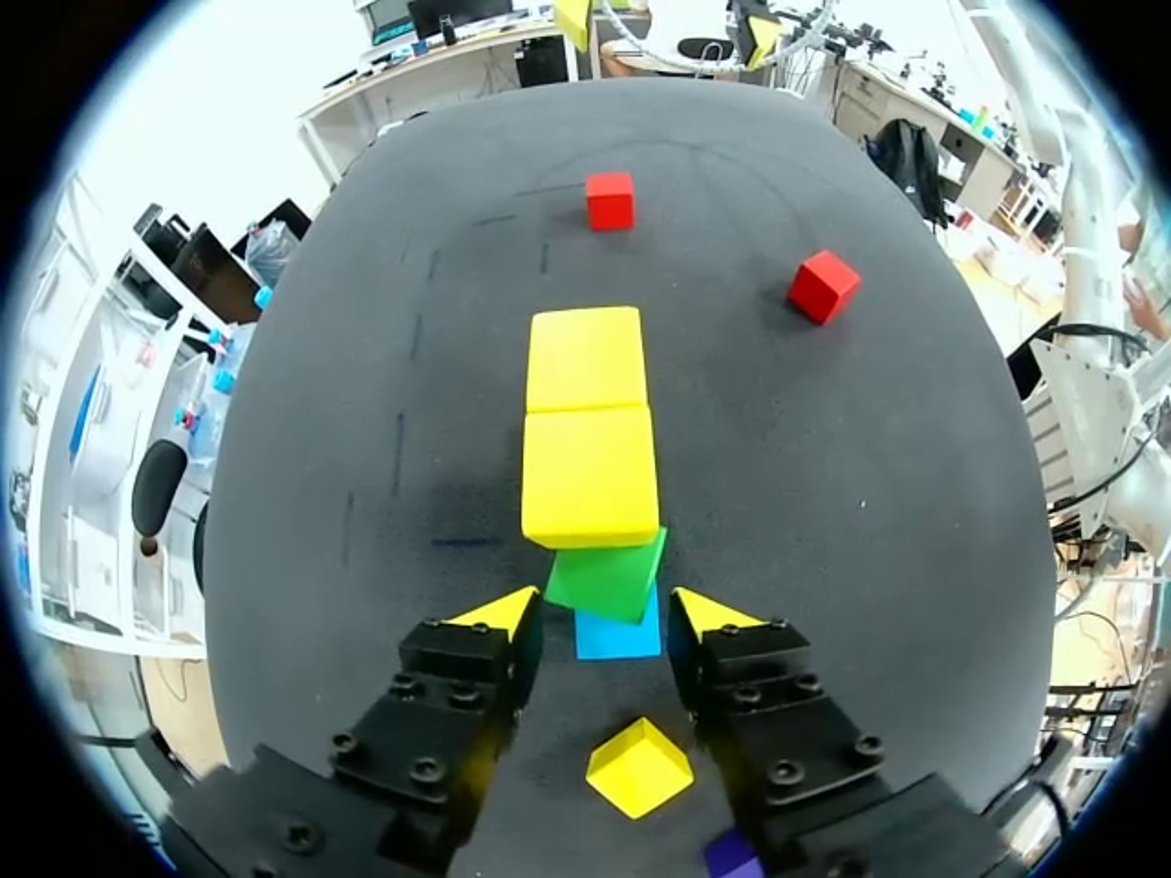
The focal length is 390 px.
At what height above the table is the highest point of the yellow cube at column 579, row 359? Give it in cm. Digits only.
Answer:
8.9
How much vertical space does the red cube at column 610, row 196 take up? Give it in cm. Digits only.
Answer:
3.1
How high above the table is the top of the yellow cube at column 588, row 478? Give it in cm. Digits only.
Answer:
9.0
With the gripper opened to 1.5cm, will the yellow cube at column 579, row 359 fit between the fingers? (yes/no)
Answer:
no
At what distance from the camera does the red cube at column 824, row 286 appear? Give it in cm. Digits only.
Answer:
17.9
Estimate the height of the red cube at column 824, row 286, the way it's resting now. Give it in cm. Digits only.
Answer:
3.1
